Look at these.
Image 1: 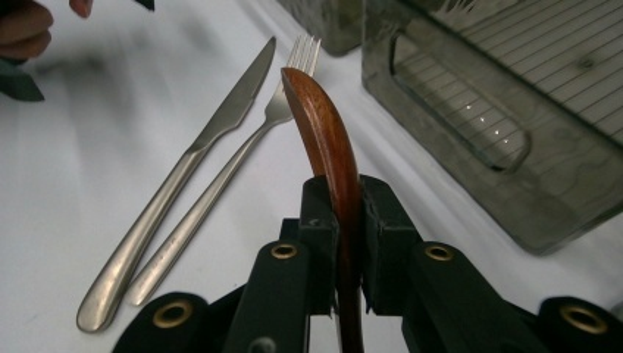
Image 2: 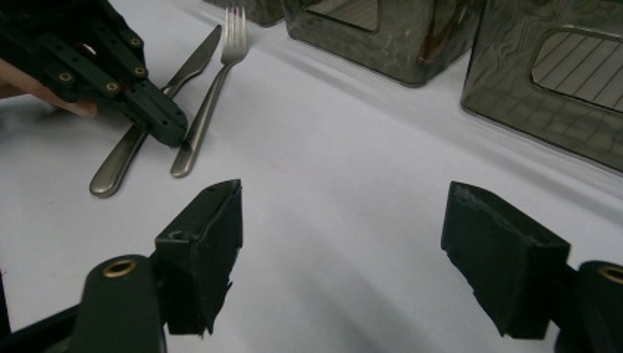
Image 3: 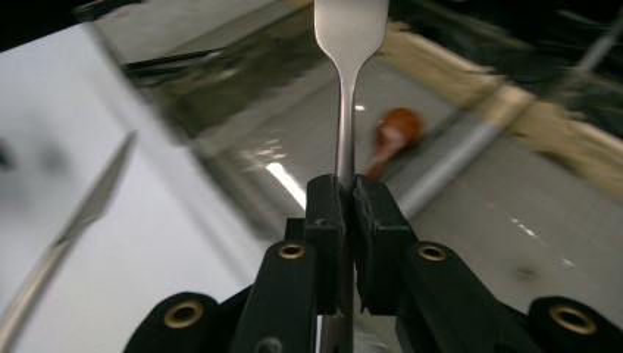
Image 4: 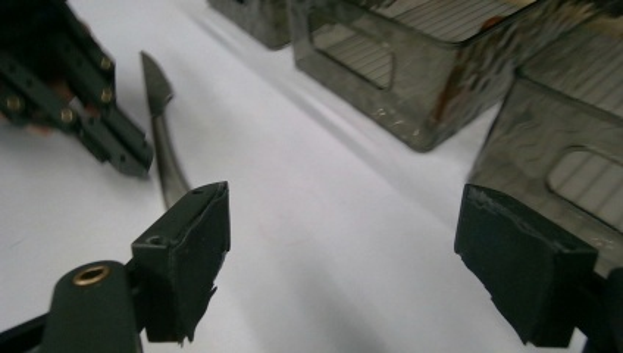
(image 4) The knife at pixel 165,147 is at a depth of 0.229 m.
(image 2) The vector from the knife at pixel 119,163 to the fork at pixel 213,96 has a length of 0.085 m.
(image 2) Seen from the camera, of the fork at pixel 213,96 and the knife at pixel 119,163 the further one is the fork.
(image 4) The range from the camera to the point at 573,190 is 0.185 m.
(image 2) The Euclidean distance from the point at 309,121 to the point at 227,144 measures 0.058 m.
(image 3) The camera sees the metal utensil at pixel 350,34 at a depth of 0.088 m.
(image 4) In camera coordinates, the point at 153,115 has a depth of 0.253 m.
